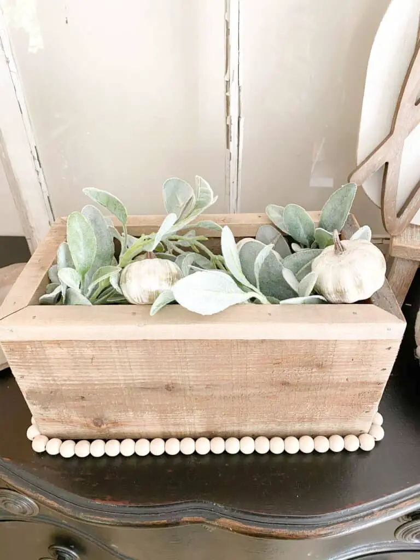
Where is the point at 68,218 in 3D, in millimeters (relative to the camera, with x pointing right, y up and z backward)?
(-114, 49, -374)

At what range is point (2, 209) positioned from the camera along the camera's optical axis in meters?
0.70

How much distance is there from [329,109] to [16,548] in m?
0.66

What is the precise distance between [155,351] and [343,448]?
20 cm

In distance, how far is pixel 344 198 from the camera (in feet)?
1.40

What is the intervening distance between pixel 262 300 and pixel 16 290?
8.0 inches

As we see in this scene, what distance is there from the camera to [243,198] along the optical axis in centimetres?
67

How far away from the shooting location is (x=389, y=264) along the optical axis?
1.85 ft

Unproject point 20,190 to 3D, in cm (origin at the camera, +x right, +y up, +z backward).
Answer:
(-27, 13, -66)

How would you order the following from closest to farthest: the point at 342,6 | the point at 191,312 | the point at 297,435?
the point at 191,312 → the point at 297,435 → the point at 342,6

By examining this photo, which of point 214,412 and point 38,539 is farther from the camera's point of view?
point 38,539

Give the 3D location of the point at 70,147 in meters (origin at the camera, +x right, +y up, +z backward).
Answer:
(-0.19, 0.18, -0.63)

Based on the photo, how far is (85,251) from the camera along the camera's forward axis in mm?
384

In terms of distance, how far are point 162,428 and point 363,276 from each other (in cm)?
22

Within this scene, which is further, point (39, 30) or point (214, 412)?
point (39, 30)

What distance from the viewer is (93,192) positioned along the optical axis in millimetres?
411

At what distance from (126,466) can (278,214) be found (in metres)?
0.28

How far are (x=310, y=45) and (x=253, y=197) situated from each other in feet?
0.68

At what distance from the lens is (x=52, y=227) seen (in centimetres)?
47

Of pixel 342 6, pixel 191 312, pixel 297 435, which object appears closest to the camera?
pixel 191 312

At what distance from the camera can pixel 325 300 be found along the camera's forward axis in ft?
1.22

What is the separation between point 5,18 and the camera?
541 mm

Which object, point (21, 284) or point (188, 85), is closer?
point (21, 284)
